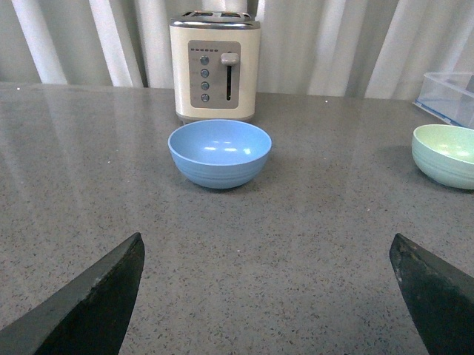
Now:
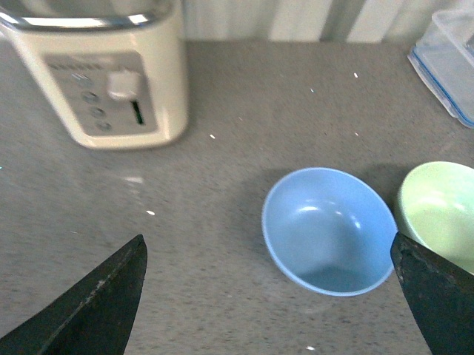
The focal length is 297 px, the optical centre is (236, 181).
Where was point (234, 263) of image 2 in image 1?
[293, 177]
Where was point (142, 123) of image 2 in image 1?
[229, 97]
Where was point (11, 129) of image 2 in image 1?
[132, 115]
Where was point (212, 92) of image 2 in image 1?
[268, 110]
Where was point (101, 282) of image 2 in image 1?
on the gripper
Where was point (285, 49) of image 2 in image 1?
[319, 97]
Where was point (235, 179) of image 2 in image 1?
[289, 144]
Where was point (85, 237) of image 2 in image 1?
hidden
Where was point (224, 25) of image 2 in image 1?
[277, 76]
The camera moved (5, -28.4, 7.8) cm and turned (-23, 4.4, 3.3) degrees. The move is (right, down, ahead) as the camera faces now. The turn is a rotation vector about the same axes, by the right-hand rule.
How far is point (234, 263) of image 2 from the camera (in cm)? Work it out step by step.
Match in image 1: (293, 177)
Lens distortion: small
With the camera's turn undone = (293, 177) rotated by (23, -4.4, -3.3) degrees = (270, 48)
Shift in y = 48 − 263 = -215 px
Pixels from centre = 48 − 181 = -133 px
Depth = (focal length × move down − pixels from centre × move ahead) ÷ shift = (297 × (-28.4) − (-133) × 7.8) ÷ (-215) = (-8434.8 − (-1037.4)) ÷ (-215) = -7397.4 ÷ (-215) = 34.4 cm
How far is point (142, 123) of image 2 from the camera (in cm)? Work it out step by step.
Match in image 1: (229, 97)
Lens distortion: small
With the camera's turn undone = (229, 97) rotated by (23, -4.4, -3.3) degrees = (191, -57)
Shift in y = -57 − 123 = -180 px
Pixels from centre = -57 − 181 = -238 px
Depth = (focal length × move down − pixels from centre × move ahead) ÷ shift = (297 × (-28.4) − (-238) × 7.8) ÷ (-180) = (-8434.8 − (-1856.4)) ÷ (-180) = -6578.4 ÷ (-180) = 36.5 cm
